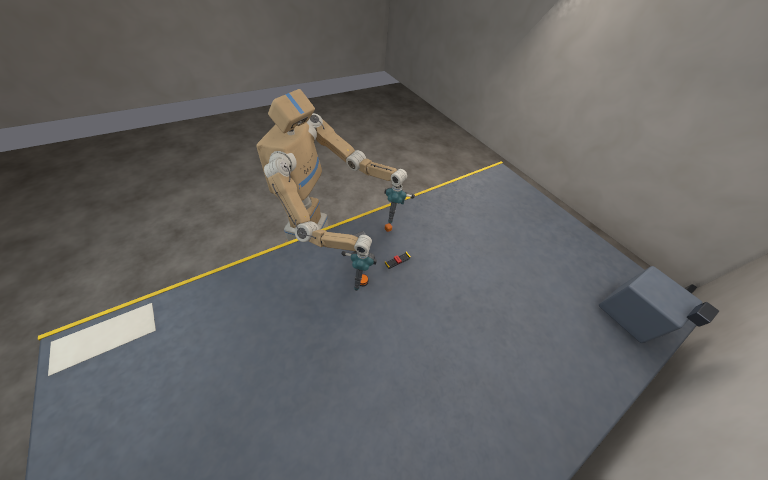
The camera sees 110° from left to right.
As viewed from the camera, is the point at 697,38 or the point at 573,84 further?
the point at 573,84

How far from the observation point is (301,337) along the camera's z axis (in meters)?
1.38

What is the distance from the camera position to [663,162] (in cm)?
260.7

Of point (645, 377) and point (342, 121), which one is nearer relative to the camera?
point (645, 377)

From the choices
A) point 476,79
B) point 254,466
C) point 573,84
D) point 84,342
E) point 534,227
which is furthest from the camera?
point 476,79

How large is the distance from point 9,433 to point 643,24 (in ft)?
18.31

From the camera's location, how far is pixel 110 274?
240.2 centimetres

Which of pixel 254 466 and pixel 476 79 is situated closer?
pixel 254 466

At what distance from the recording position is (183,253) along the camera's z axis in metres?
2.60

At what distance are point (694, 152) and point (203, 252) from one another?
15.001ft

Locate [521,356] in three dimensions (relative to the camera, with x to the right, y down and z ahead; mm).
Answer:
(715, 606, 1420)

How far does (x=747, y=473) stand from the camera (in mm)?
797

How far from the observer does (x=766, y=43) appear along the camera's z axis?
1926 mm

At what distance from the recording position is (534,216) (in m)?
2.10

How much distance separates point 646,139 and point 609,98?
1.781ft

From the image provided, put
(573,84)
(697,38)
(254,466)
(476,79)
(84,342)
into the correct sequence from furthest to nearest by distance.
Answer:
1. (476,79)
2. (573,84)
3. (697,38)
4. (84,342)
5. (254,466)

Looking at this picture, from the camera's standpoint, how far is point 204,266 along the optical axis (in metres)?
2.53

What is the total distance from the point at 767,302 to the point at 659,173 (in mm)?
1556

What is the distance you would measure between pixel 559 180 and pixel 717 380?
274.2 cm

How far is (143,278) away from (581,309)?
338.8 cm

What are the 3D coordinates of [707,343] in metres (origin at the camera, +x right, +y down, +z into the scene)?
(1.921, 0.615, 1.621)

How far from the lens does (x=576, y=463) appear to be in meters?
1.16

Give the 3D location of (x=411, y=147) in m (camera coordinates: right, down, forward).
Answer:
(0.408, -1.374, 4.054)
